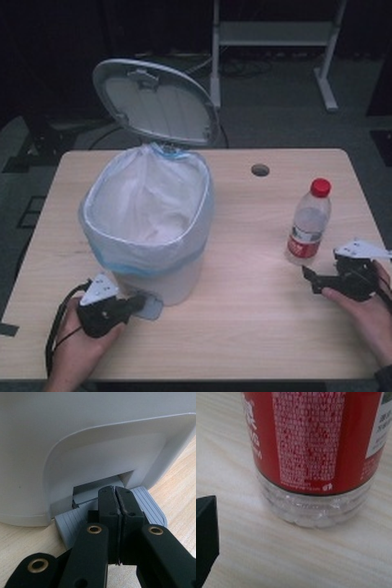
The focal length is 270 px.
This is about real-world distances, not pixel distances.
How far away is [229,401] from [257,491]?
9.4 cm

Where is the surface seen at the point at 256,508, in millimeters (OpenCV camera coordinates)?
(-22, 11, 155)

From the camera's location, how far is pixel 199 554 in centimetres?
8.0

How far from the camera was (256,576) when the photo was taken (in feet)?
0.432

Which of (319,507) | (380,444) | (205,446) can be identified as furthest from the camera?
(205,446)

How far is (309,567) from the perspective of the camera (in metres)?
0.135

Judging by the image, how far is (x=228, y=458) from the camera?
178mm

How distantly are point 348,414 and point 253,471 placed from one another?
0.318 ft

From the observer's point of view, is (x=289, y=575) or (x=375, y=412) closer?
(x=375, y=412)

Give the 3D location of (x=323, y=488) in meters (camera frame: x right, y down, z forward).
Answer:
(0.013, -0.001, 0.114)

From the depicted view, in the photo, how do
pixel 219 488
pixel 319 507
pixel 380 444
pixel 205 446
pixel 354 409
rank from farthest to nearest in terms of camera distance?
1. pixel 205 446
2. pixel 219 488
3. pixel 319 507
4. pixel 380 444
5. pixel 354 409

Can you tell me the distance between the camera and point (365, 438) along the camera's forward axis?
9.7 cm

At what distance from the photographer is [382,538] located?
0.145 m

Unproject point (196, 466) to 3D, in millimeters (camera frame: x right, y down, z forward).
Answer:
(-64, -15, 173)

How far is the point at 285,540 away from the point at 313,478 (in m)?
0.048

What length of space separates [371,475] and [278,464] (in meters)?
0.045

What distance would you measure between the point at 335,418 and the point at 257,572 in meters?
0.086

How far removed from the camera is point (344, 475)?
10.8 cm

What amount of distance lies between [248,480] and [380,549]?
0.287 ft

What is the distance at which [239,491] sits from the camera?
16.2 centimetres

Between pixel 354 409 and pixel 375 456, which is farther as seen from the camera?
pixel 375 456

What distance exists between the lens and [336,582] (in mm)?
131
